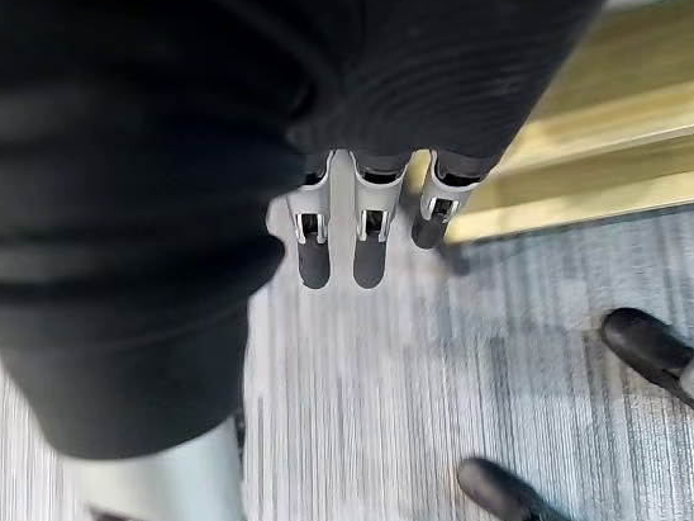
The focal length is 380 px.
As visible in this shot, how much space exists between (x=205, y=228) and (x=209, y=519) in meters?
0.046

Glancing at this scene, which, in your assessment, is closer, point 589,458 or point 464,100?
point 464,100

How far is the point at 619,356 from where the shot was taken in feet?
1.580

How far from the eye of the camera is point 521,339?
53.7cm

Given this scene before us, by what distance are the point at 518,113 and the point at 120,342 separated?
0.254 ft

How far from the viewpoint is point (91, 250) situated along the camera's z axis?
45 millimetres

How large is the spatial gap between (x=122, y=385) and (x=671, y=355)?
1.836ft

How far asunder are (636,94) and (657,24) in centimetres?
4.4

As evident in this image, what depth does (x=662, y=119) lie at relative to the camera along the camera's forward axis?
265 mm

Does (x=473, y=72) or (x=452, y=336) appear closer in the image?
(x=473, y=72)

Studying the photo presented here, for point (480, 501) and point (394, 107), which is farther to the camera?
point (480, 501)

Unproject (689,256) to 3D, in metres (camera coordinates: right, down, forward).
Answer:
(0.433, -0.004, 0.479)

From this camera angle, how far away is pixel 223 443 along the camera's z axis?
6.0 cm

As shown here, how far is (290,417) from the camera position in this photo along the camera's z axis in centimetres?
64.6

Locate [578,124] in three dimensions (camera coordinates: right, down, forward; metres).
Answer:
(0.167, -0.097, 0.283)

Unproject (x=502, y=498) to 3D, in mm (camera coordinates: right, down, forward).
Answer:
(209, 320, 487)

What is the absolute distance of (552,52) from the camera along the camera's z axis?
0.061m

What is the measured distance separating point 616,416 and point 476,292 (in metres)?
0.239

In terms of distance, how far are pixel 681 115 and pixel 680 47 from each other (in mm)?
42

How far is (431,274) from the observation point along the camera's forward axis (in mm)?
600

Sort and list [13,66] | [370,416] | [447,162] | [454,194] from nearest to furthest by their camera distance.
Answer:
[13,66], [447,162], [454,194], [370,416]

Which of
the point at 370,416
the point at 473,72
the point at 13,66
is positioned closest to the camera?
the point at 13,66

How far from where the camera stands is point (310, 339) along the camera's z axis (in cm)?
65.6
